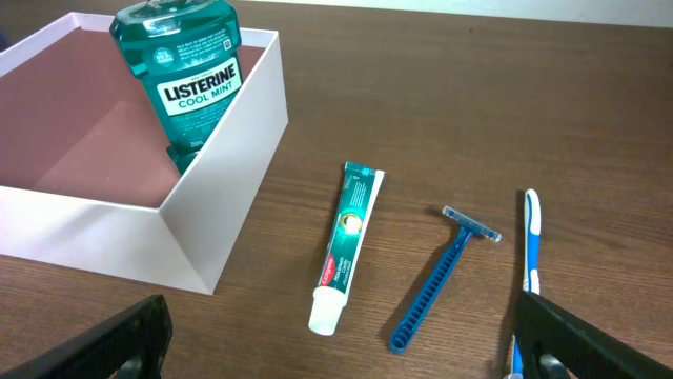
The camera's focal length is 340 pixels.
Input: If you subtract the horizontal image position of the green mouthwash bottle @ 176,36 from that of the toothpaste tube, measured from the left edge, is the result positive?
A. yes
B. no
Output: A
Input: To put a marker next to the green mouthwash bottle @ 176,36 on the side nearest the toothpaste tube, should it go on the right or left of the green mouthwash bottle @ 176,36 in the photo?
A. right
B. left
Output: A
